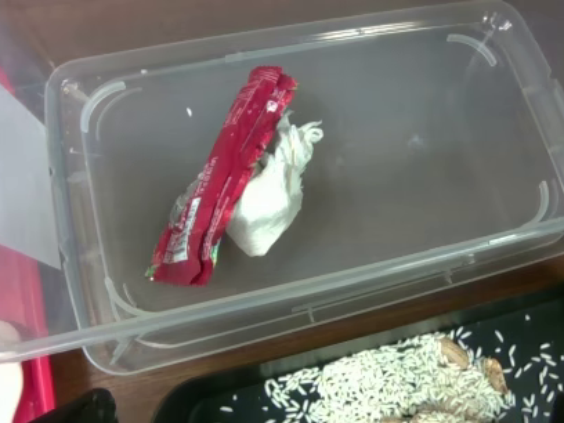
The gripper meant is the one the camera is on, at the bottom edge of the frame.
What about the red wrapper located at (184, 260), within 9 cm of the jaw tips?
No
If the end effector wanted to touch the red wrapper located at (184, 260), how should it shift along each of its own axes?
Left: 7.0 cm / down: 2.2 cm / forward: 11.6 cm
